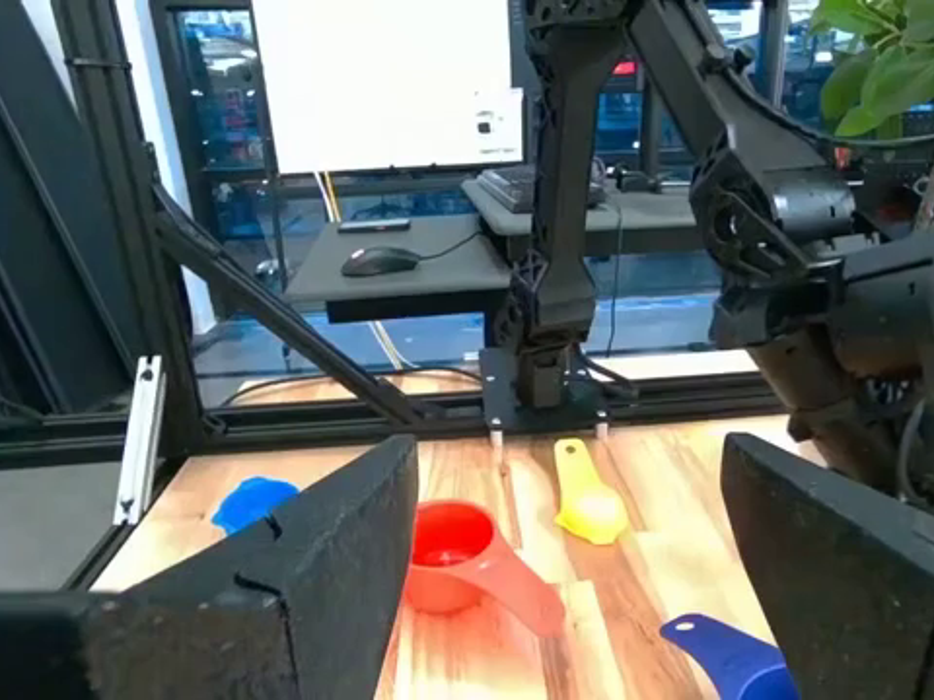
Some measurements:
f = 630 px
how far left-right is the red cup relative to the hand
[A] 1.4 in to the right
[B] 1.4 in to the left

B

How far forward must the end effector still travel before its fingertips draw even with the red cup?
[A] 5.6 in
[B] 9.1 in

B

